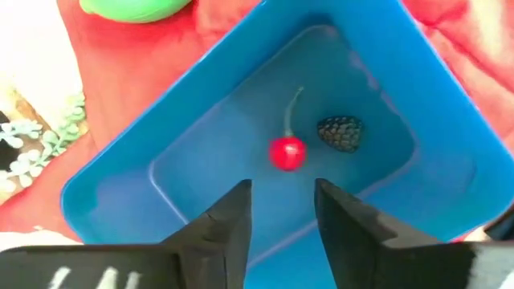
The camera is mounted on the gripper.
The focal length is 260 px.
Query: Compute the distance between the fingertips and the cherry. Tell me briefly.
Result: 5.4 centimetres in a straight line.
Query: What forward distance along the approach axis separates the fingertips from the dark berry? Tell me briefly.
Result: 5.9 centimetres.
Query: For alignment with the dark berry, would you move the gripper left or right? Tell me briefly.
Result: Looks like right.
